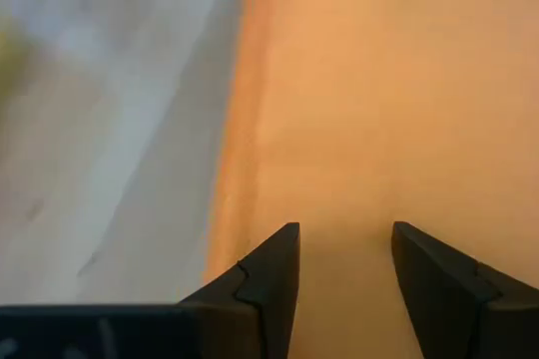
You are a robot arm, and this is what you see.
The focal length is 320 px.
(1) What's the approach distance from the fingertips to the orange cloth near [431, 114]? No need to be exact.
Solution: Roughly 3 cm.
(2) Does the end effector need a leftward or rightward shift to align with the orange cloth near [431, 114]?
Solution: Right.
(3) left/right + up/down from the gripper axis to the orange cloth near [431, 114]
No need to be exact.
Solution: Right 3 cm / up 4 cm.
